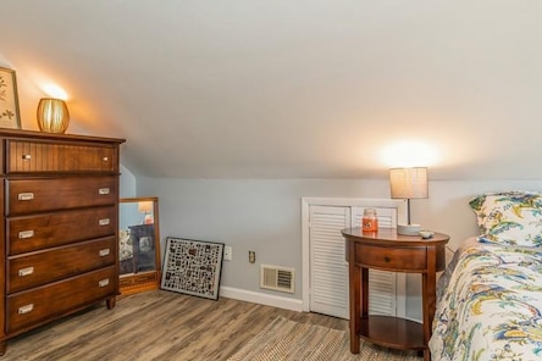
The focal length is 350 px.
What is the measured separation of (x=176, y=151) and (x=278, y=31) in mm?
1533

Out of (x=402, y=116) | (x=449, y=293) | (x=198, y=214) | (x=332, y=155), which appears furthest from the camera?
(x=198, y=214)

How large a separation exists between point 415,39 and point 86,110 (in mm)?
2433

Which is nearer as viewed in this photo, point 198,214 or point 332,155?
point 332,155

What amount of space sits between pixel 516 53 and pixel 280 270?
2.04 m

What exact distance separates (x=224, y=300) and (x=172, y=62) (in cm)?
193

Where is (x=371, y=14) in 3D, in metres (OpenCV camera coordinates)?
(0.43, -0.71, 1.50)

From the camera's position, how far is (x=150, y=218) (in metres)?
3.23

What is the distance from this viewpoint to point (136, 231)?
3.14 m

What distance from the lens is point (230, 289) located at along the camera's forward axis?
2.98 meters

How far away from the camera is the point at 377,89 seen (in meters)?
1.83

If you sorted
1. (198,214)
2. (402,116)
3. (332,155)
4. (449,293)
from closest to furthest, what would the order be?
(449,293), (402,116), (332,155), (198,214)

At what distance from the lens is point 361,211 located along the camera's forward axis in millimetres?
2464

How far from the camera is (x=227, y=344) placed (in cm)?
216

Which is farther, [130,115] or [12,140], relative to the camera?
[130,115]

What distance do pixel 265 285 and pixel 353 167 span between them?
47.6 inches

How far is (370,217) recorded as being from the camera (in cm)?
207

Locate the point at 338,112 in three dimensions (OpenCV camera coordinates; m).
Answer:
(0.39, -0.39, 2.04)

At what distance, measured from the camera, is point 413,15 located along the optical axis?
4.83 ft

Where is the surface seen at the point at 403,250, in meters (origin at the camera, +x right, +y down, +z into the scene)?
(0.70, 0.37, 1.85)

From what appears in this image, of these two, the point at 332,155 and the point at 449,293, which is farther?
the point at 332,155

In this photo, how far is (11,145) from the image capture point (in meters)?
1.97

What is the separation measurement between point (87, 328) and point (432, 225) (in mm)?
2399
